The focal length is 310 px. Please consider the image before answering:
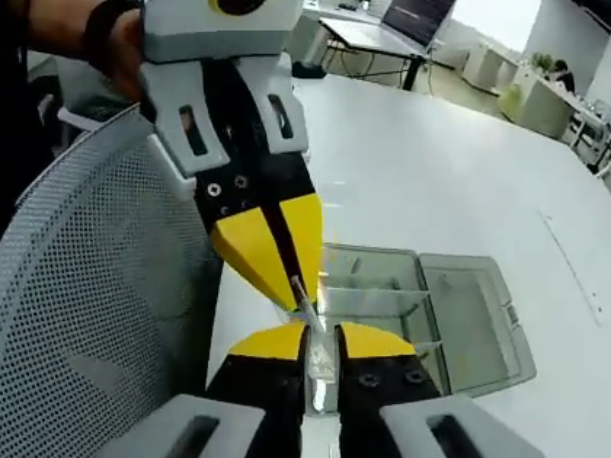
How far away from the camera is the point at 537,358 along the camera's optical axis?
0.283 metres

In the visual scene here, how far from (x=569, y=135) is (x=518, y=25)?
195.7 cm

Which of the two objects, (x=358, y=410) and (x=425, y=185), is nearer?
(x=358, y=410)

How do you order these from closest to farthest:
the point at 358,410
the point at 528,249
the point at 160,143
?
the point at 358,410, the point at 160,143, the point at 528,249

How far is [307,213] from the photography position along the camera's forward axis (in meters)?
0.135

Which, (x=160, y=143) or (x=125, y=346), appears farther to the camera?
(x=125, y=346)

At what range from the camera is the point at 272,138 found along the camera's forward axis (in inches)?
5.35

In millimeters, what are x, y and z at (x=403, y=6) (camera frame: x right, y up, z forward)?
(336, 741, 799)

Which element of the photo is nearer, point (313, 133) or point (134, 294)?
point (134, 294)

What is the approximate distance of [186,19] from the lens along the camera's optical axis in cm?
9.7

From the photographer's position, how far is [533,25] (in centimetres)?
303.4

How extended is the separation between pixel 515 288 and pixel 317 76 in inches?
25.68

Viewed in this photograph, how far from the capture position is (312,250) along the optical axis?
0.436 ft

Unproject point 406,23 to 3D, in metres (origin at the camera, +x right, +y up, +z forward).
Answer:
(0.329, 0.651, 0.789)

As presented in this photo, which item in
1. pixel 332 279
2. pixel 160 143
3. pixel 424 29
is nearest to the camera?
pixel 160 143

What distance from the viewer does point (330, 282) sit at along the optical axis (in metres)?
0.326

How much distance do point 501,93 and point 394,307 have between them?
4.597 meters

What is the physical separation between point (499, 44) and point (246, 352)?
5.306m

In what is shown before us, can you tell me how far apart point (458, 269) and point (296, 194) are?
0.271m

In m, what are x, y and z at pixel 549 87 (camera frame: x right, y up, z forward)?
(2.940, 1.568, 2.521)

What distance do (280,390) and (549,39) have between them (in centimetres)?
583.2

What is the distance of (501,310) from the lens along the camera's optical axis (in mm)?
294

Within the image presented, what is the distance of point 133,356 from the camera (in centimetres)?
20.2
